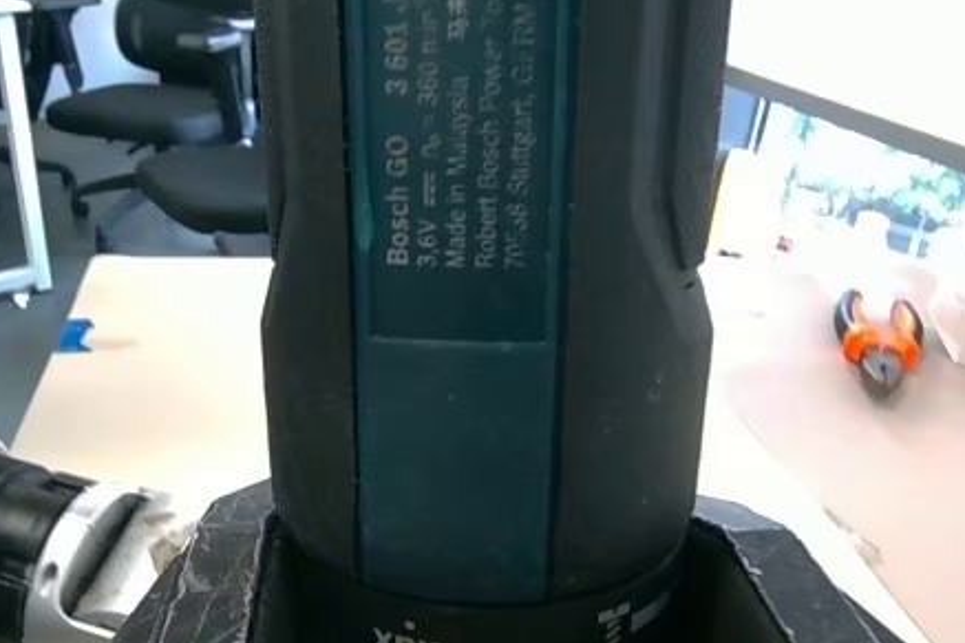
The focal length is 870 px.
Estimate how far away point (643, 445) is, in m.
0.07
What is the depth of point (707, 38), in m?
0.06
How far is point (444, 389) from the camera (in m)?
0.06
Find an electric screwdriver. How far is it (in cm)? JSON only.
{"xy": [489, 85], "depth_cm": 5.8}
